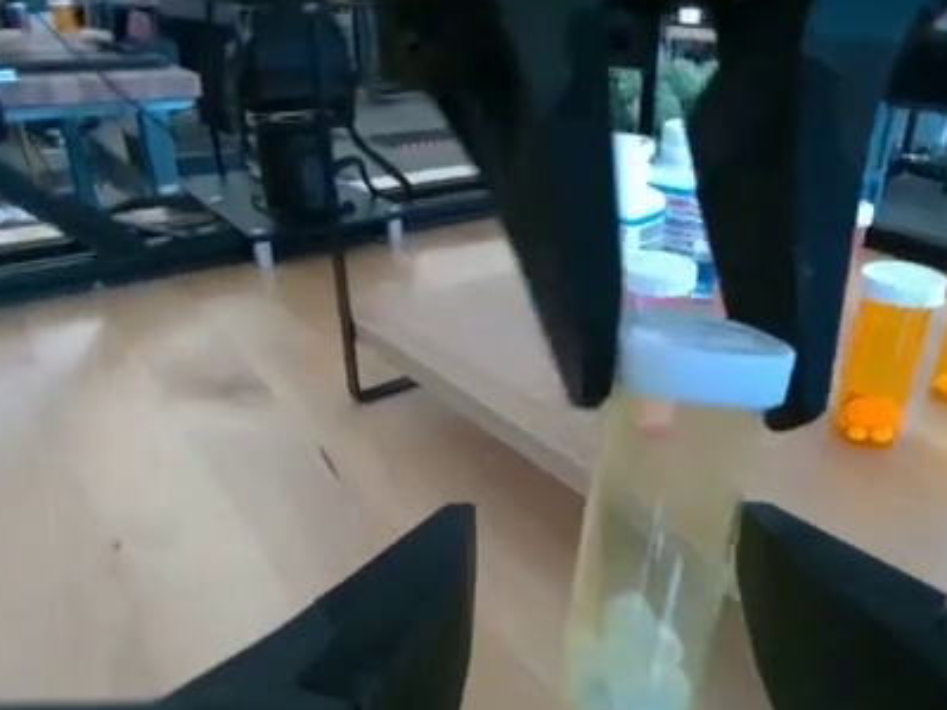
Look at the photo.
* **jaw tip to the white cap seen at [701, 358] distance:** 2.7 centimetres
